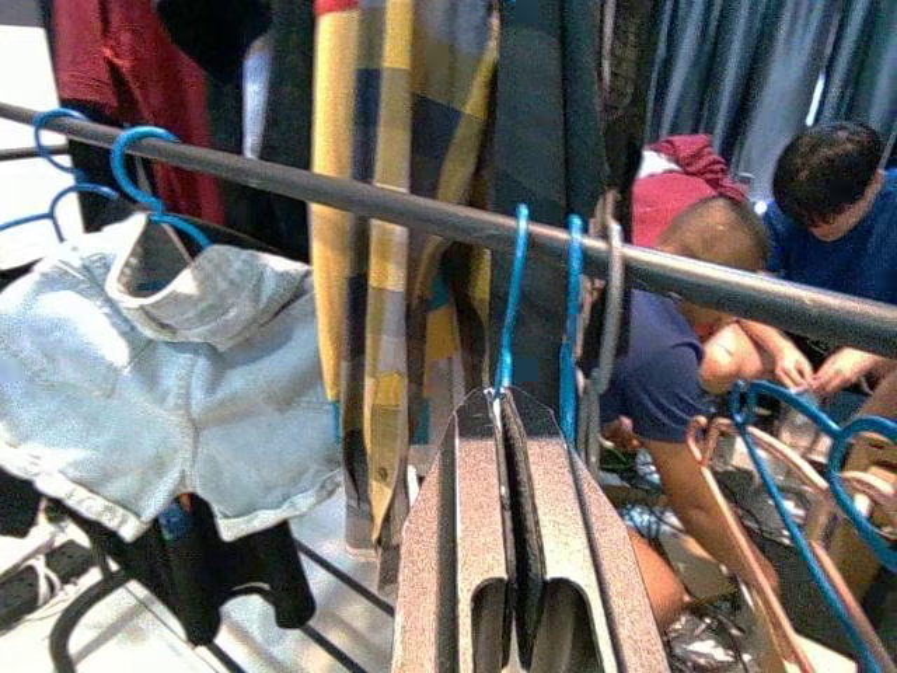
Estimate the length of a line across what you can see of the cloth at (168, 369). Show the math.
Physical size ≈ 26.3 cm
Edge pixels: (166, 228), (170, 499)
Apparent size = √((170 - 166)² + (499 - 228)²) = 271 px
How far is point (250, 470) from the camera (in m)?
0.55
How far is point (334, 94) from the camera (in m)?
0.39
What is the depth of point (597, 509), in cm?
7.6
